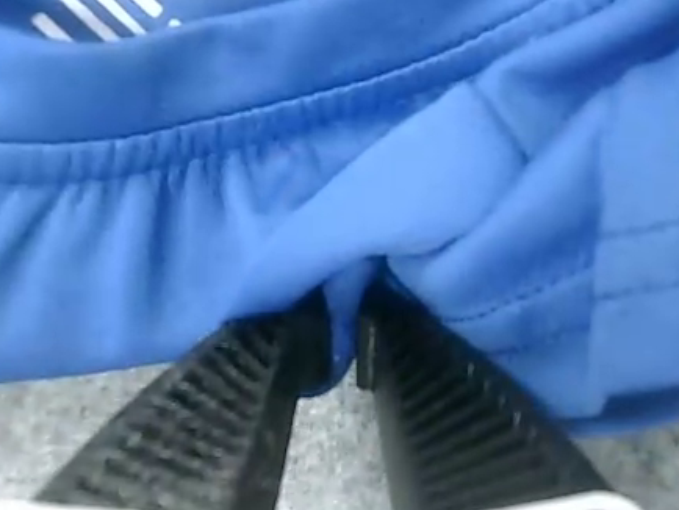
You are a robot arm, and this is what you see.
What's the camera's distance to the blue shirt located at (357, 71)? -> About 12.1 centimeters
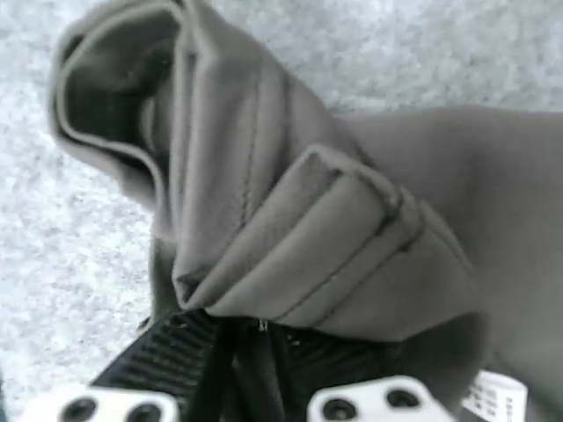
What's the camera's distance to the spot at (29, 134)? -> About 10.7 centimeters
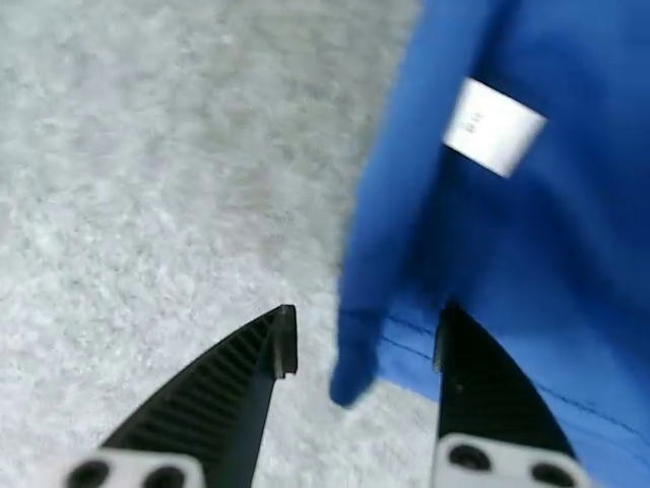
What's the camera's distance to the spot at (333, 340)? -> About 14.0 centimeters
